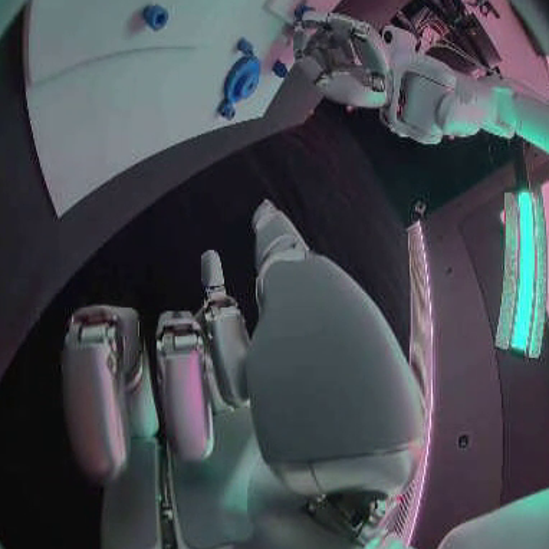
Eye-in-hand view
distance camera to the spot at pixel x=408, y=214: 237.4 cm
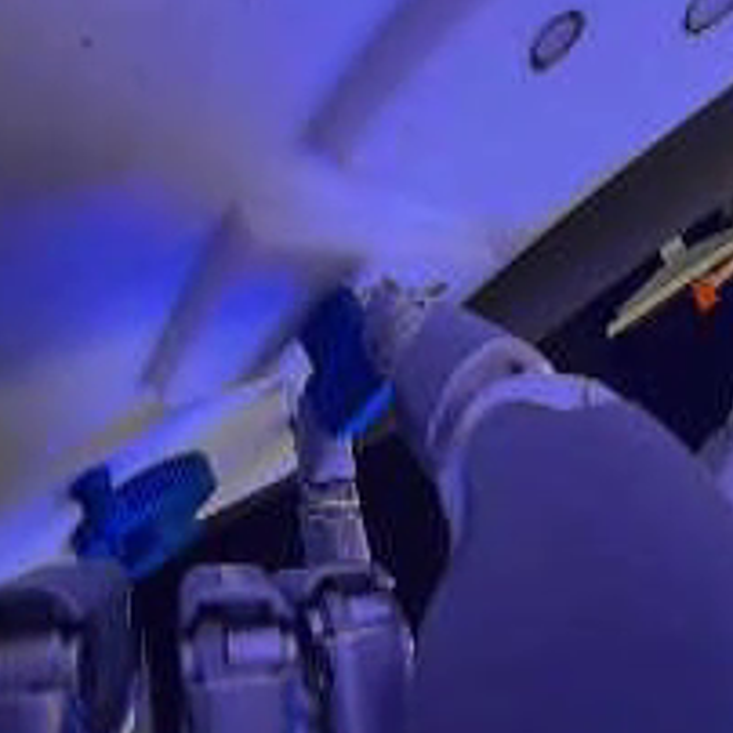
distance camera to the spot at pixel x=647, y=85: 12.5 cm
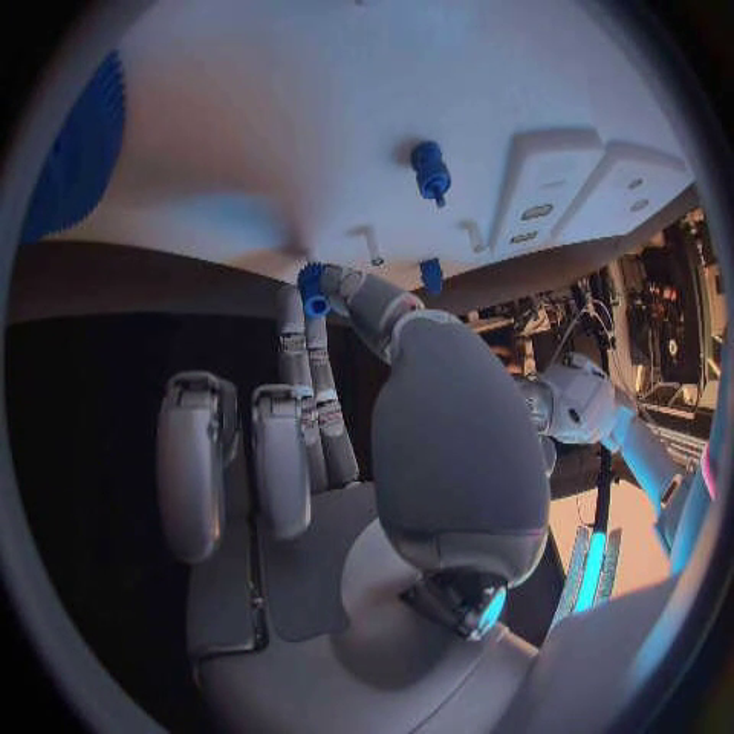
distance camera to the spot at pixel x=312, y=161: 6.3 cm
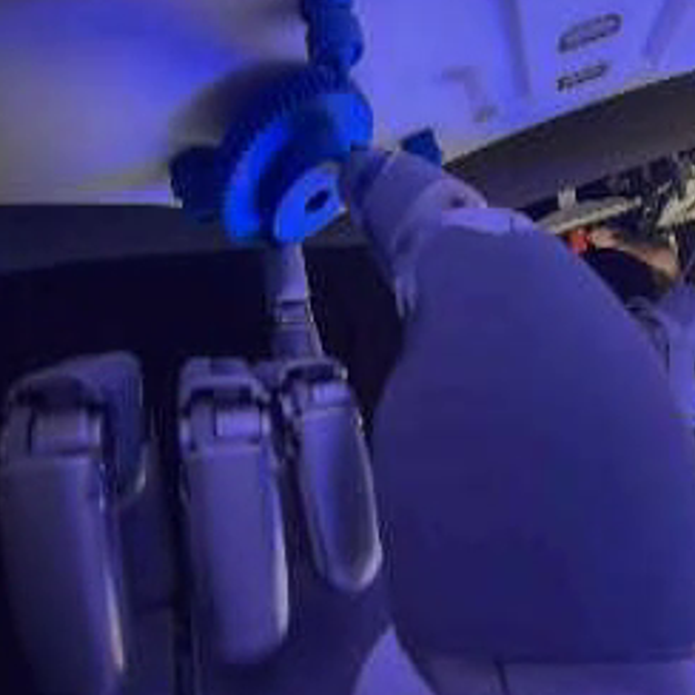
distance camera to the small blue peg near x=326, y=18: 7.8 cm
